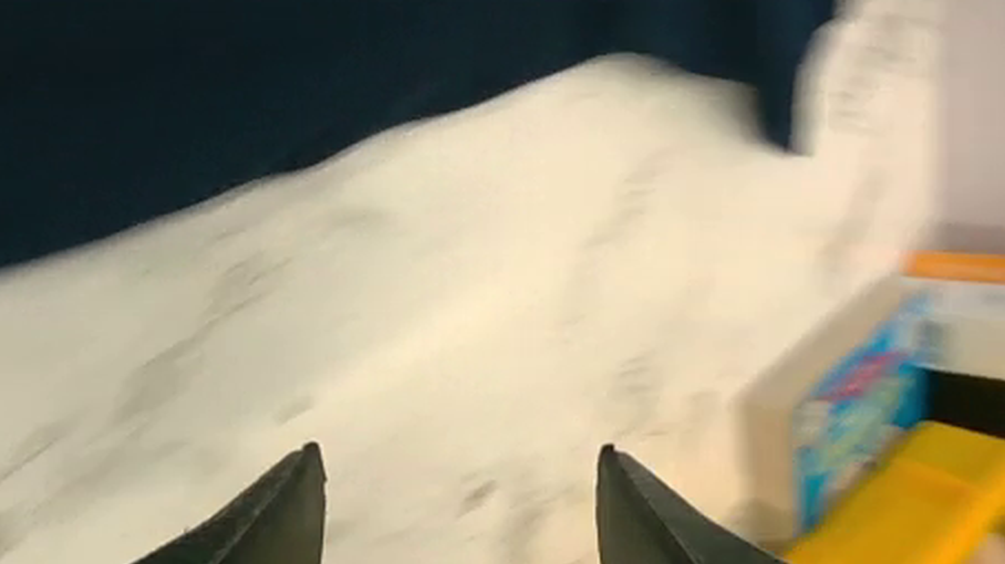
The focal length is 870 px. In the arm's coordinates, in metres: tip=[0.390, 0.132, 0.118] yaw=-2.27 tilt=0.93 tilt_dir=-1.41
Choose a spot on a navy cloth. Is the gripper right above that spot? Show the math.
Navy cloth: at (47, 36)
Going straight down, the gripper lands at: (201, 378)
Offset right in the image ≈ -0.035 m
Offset up in the image ≈ 0.079 m
Image right, in the arm's axes = (cos(yaw), sin(yaw)) = (cos(-2.27), sin(-2.27)) = (-0.644, -0.765)
Image up, in the arm's axes = (-sin(yaw), cos(yaw)) = (0.765, -0.644)
Move = offset right × image right + offset up × image up = -0.035 × (-0.644, -0.765) + 0.079 × (0.765, -0.644) = (0.083, -0.024) m
New position = tip + move = (0.390, 0.132) + (0.083, -0.024) = (0.473, 0.108) m
Distance to move = √(0.083² + (-0.024)²) = 0.086 m
Lined up (within 0.02 m)? 0.086 ≥ 0.02, so no
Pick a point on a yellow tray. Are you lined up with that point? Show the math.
Yellow tray: at (899, 534)
Going straight down, the gripper lands at: (201, 378)
Offset right in the image ≈ 0.279 m
Offset up in the image ≈ -0.102 m
Image right, in the arm's axes = (cos(yaw), sin(yaw)) = (cos(-2.27), sin(-2.27)) = (-0.644, -0.765)
Image up, in the arm's axes = (-sin(yaw), cos(yaw)) = (0.765, -0.644)
Move = offset right × image right + offset up × image up = 0.279 × (-0.644, -0.765) + (-0.102) × (0.765, -0.644) = (-0.258, -0.148) m
New position = tip + move = (0.390, 0.132) + (-0.258, -0.148) = (0.132, -0.016) m
Distance to move = √((-0.258)² + (-0.148)²) = 0.297 m
Lined up (within 0.02 m)? 0.297 ≥ 0.02, so no
